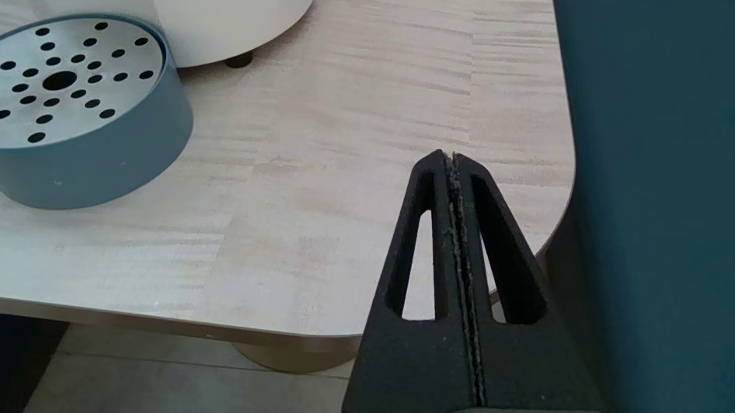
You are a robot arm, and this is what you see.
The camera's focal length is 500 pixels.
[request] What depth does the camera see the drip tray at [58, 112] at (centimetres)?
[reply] 27.7
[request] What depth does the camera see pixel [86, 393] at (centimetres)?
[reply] 101.3
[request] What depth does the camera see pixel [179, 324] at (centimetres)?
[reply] 25.9
